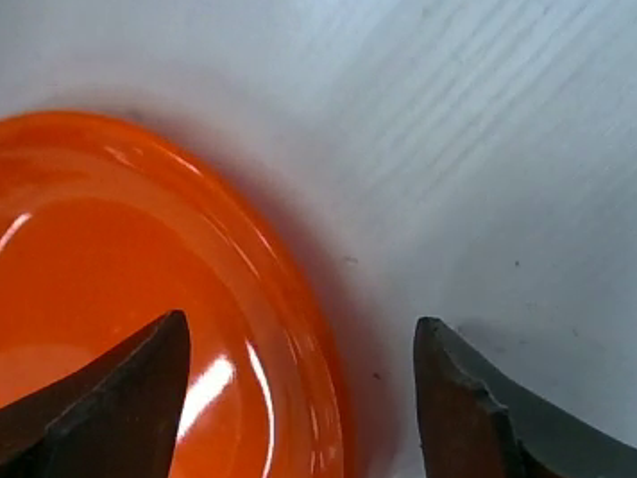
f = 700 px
camera-nearest of the surface at (614, 423) and the surface at (247, 142) = The surface at (614, 423)
camera-nearest of the surface at (458, 378) and the surface at (131, 49) = The surface at (458, 378)
camera-nearest of the surface at (68, 67) and the surface at (192, 190) = The surface at (192, 190)
the surface at (158, 183) distance to camera = 16.5 centimetres
d(the surface at (192, 190), the surface at (68, 67)) = 5.6 centimetres
distance from the surface at (131, 49) to the surface at (458, 378) = 12.0 centimetres
